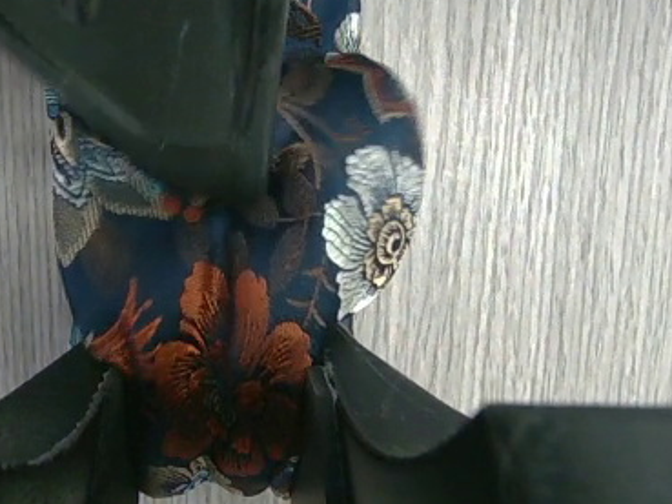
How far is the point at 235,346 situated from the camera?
107 mm

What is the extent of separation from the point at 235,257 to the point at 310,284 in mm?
12

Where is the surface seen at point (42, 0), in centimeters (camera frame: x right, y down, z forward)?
(-3.3, -2.8, 7.6)

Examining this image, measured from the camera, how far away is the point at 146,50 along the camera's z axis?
83 mm

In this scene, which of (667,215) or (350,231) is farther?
(667,215)

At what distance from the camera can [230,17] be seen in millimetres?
80

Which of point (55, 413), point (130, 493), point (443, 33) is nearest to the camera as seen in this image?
point (55, 413)

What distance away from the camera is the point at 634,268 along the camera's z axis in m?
0.17

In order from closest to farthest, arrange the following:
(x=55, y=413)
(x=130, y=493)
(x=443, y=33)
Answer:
(x=55, y=413), (x=130, y=493), (x=443, y=33)

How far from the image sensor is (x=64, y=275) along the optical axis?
0.349ft

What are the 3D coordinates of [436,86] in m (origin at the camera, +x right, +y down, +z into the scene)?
(0.022, -0.036, 0.159)

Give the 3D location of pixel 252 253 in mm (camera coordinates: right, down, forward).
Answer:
(-13, 0, 106)

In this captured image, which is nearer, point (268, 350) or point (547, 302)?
point (268, 350)

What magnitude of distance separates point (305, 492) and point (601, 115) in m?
0.11

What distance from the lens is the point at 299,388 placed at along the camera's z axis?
0.11m

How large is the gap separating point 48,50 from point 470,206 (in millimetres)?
107

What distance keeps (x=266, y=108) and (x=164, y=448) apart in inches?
2.17

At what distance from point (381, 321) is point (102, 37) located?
0.10 meters

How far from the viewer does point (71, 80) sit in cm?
8.5

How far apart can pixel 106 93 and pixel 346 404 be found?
0.05 m

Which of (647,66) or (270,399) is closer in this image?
(270,399)

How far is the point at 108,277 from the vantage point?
0.339ft

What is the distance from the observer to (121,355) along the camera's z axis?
0.326ft
